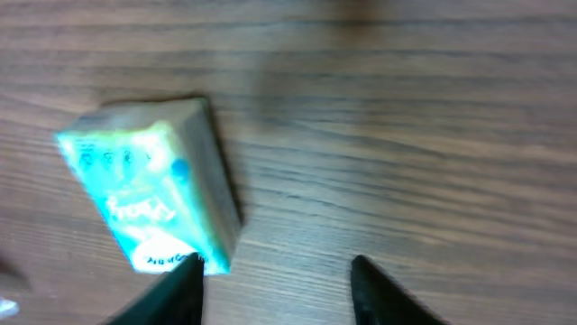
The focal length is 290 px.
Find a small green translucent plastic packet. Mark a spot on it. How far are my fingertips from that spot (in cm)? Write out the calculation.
Where the fingertips would meet: pixel (285, 268), depth ≈ 9.5 cm
Small green translucent plastic packet: pixel (139, 149), depth ≈ 9.8 cm
Ahead = object depth − fingertip depth = 9.8 − 9.5 = 0.3 cm
Right of the fingertips ≈ -4.9 cm
Down from the fingertips ≈ -3.9 cm
Distance = √(ahead² + right² + down²) = √(0.3² + (-4.9)² + (-3.9)²) = 6.3 cm
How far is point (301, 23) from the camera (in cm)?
9.6
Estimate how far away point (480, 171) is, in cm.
11.5
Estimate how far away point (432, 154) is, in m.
0.114
